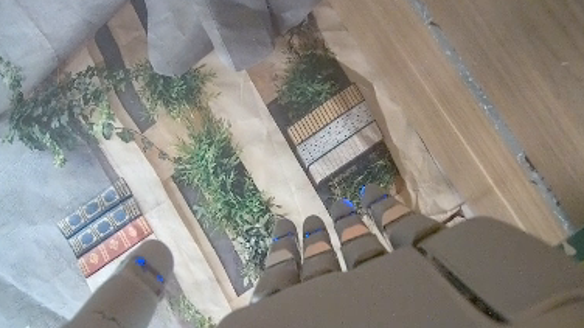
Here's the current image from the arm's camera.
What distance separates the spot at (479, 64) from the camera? 0.221 m.
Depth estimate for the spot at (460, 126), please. 0.316 m.
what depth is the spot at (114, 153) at 0.561 m.
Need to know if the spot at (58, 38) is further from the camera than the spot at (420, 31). Yes.
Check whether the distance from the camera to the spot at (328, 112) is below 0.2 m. No.
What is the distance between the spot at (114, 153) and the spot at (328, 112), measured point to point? 0.340 m.
